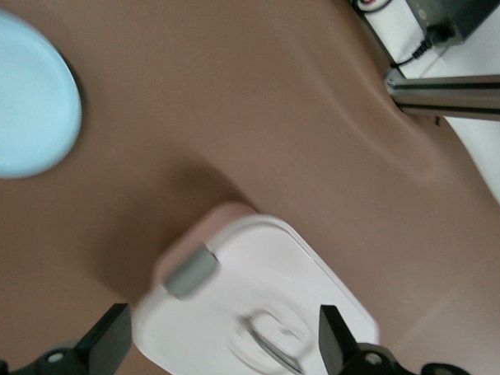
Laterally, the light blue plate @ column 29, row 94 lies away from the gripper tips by 0.257 m to the left.
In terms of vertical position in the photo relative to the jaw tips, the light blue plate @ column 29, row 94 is further up.
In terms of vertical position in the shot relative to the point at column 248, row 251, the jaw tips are further down.
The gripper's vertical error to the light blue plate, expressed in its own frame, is 0.174 m up.
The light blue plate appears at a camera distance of 0.392 m.
